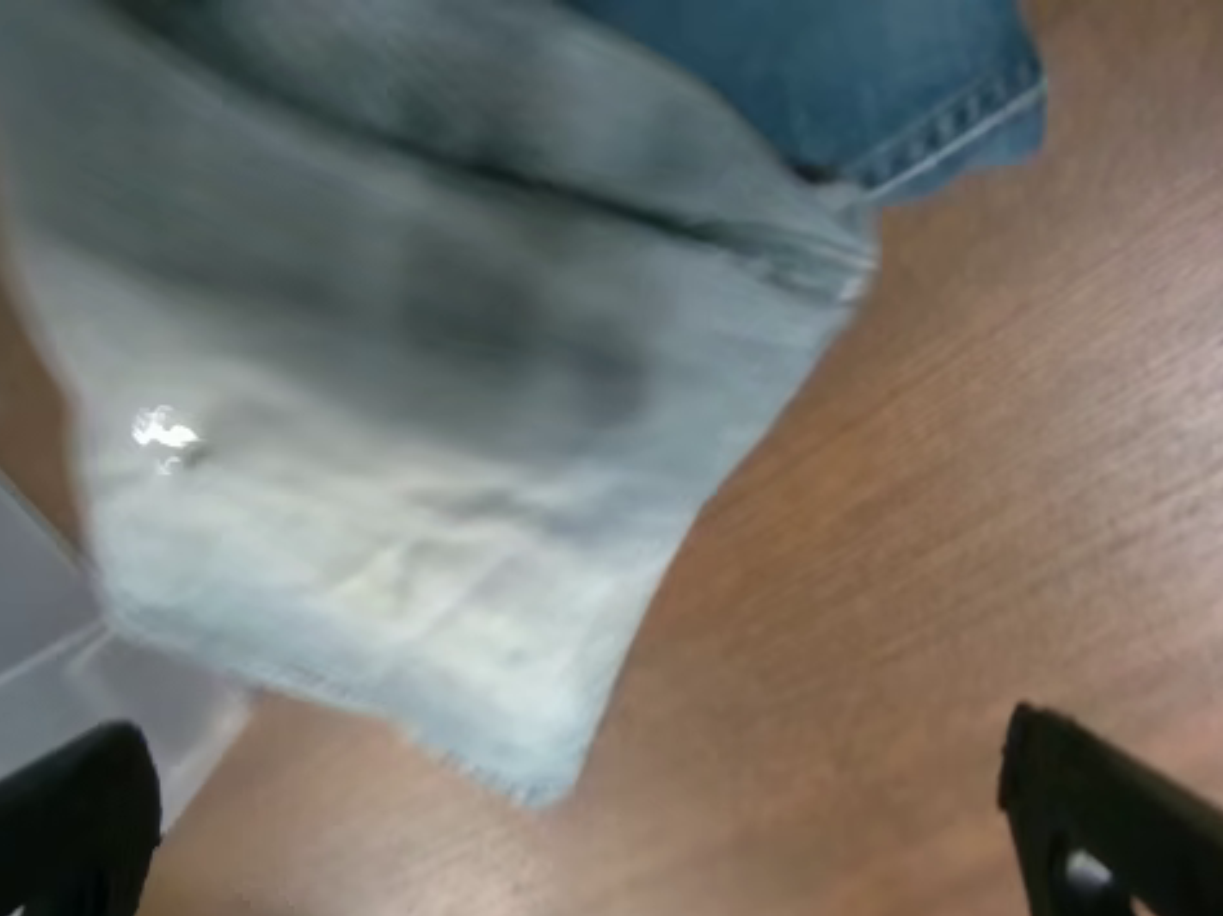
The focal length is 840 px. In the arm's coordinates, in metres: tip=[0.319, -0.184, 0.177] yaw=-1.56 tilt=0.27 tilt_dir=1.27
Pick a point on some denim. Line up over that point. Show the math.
Denim: pixel (888, 89)
Spot straight below the gripper: (697, 381)
Offset right in the image ≈ 0.045 m
Offset up in the image ≈ 0.083 m
Image right, in the arm's axes = (cos(yaw), sin(yaw)) = (cos(-1.56), sin(-1.56)) = (0.011, -1.000)
Image up, in the arm's axes = (-sin(yaw), cos(yaw)) = (1.000, 0.011)
Move = offset right * image right + offset up * image up = 0.045 * (0.011, -1.000) + 0.083 * (1.000, 0.011) = (0.083, -0.044) m
Goal = tip + move = (0.319, -0.184) + (0.083, -0.044) = (0.402, -0.228) m
Length of the move = sqrt(0.083^2 + (-0.044)^2) = 0.094 m
Lined up before moving (within 0.02 m)? 0.094 >= 0.02, so no
